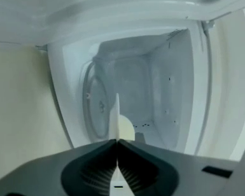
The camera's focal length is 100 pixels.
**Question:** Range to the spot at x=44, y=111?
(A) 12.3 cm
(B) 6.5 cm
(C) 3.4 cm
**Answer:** (A) 12.3 cm

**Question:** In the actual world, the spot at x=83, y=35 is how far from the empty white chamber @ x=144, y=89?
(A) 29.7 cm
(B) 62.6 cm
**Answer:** (A) 29.7 cm

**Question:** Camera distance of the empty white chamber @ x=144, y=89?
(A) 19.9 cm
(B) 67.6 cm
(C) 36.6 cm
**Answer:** (C) 36.6 cm

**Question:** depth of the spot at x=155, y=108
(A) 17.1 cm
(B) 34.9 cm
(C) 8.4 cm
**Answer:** (B) 34.9 cm

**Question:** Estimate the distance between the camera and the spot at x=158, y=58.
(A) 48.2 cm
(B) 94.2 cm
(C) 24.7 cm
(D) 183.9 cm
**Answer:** (C) 24.7 cm

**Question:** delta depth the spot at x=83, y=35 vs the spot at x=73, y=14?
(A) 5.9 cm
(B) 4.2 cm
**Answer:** (B) 4.2 cm

